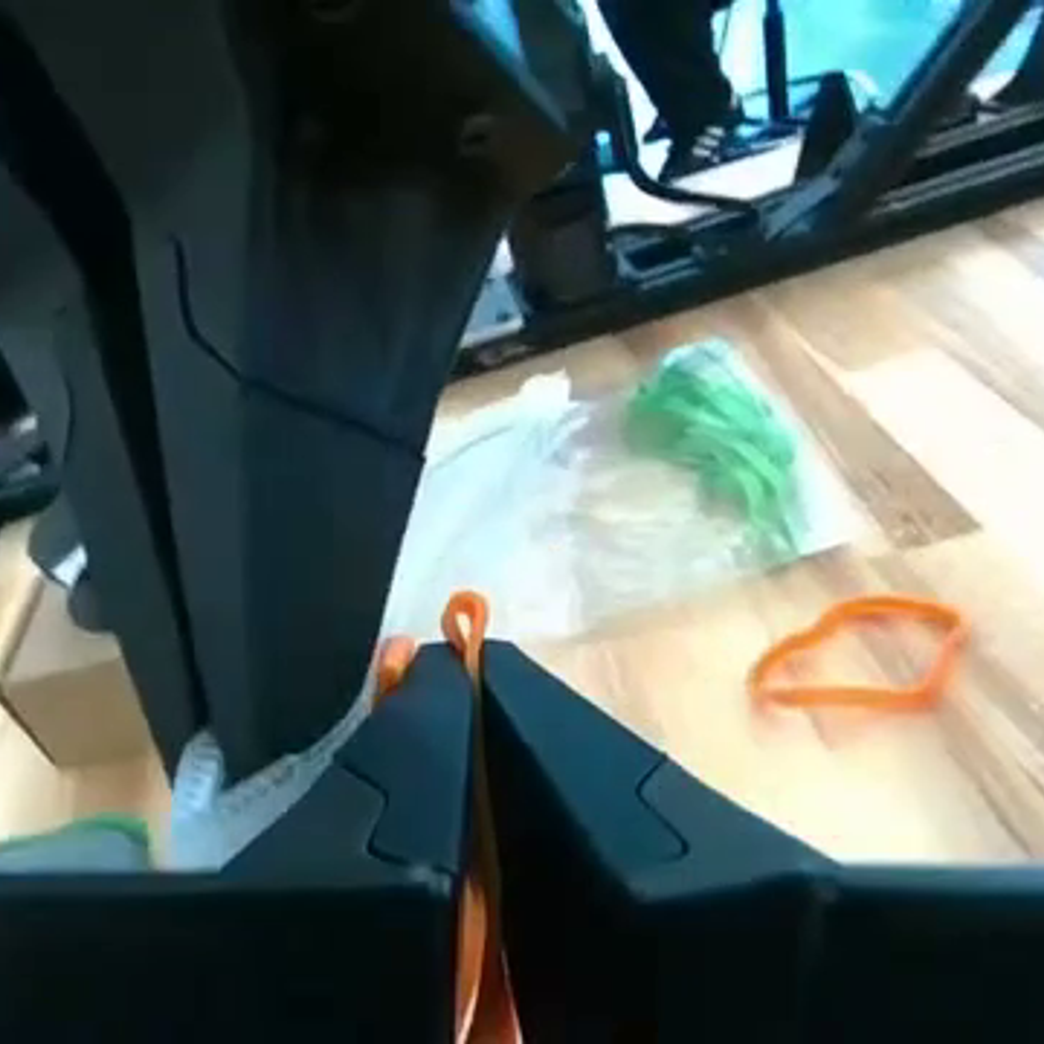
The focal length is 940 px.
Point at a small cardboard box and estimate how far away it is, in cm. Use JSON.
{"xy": [62, 685], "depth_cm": 35.1}
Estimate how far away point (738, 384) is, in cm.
41.9
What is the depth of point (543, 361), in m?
0.515
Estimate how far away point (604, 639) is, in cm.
34.4
